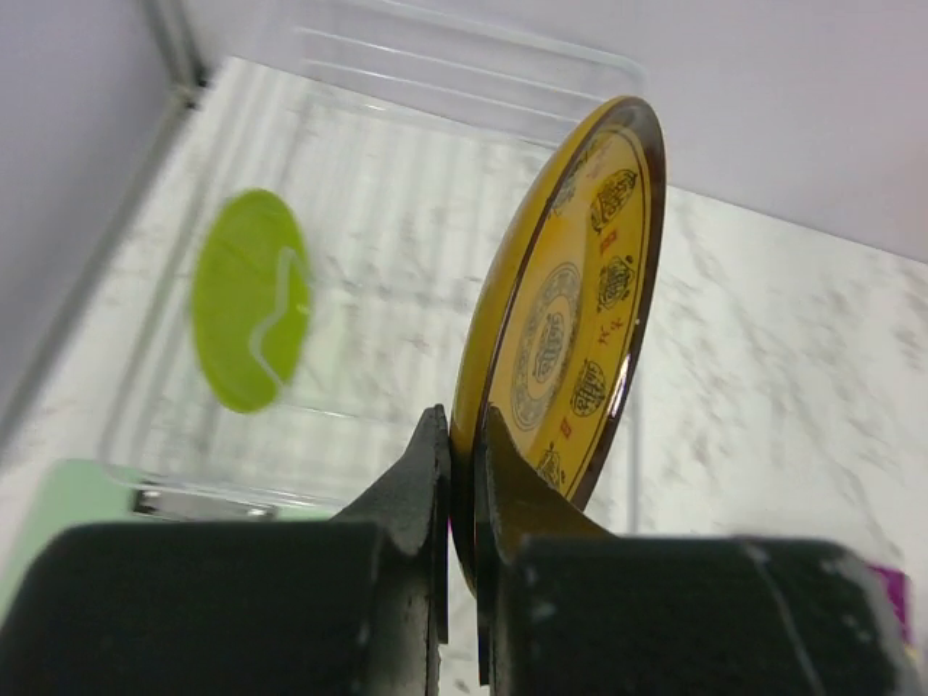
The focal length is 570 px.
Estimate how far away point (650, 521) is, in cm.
45.4
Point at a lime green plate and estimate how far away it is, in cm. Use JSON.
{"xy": [250, 319], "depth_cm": 36.4}
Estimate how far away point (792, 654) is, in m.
0.03
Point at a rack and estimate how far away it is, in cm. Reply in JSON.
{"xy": [377, 189], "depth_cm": 52.4}
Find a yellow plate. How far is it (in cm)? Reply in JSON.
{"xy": [566, 312], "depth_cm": 19.7}
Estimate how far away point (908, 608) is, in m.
0.43
